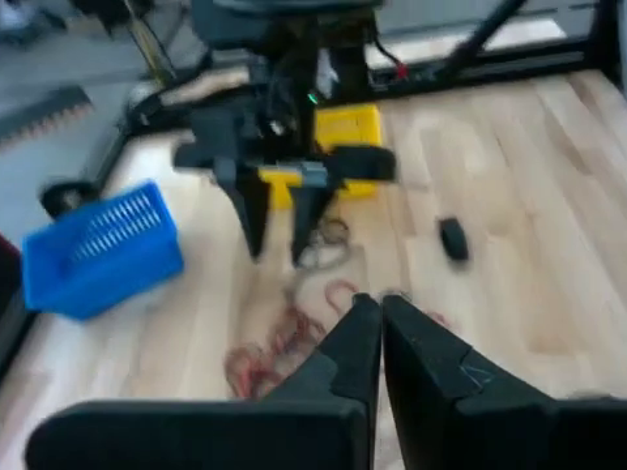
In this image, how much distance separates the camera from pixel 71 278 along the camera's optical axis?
500 mm

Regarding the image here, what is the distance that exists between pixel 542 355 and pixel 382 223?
0.207m

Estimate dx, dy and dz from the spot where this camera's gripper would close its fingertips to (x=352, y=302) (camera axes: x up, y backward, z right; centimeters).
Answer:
(-4.5, -29.9, 2.0)

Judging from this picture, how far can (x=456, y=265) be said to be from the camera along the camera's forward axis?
410mm

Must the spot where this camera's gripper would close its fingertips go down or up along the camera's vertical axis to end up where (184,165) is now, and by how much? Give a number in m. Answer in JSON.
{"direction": "up", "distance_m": 0.079}

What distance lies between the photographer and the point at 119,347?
428mm

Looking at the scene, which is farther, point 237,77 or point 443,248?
point 237,77

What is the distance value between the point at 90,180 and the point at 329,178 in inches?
16.74

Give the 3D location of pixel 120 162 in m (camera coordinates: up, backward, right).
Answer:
(0.109, -0.655, -0.288)

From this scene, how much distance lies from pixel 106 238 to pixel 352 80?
390 millimetres

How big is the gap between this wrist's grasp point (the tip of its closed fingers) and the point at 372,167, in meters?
0.199

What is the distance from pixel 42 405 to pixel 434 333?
444 millimetres

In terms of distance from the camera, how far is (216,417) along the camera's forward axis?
35 millimetres

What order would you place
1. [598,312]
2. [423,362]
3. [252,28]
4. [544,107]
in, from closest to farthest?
[423,362] → [252,28] → [598,312] → [544,107]

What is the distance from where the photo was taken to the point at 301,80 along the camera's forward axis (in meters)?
0.317

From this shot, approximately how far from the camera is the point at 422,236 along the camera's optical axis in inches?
17.47

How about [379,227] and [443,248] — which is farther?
[379,227]

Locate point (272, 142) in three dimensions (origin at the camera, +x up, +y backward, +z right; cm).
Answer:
(6.6, -30.8, -2.9)

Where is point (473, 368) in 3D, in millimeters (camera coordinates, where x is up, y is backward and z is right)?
(-21, -65, 25)

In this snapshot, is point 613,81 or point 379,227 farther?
point 613,81

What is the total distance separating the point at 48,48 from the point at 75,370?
402.9cm

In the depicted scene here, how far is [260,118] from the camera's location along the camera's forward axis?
0.913 ft

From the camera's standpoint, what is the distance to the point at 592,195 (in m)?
0.433

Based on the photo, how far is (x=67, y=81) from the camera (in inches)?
120.76

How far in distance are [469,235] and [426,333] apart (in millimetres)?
380

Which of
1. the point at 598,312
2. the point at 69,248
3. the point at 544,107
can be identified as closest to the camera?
the point at 598,312

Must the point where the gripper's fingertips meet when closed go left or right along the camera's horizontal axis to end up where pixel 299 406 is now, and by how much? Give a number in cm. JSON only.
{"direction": "left", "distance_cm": 1.9}
